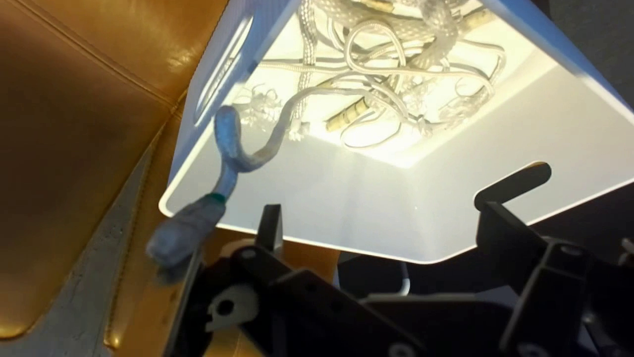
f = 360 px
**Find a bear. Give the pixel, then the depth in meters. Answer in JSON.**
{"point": null, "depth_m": null}

**bin visible? Answer in JSON.**
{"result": true}

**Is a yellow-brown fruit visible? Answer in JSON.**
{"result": false}

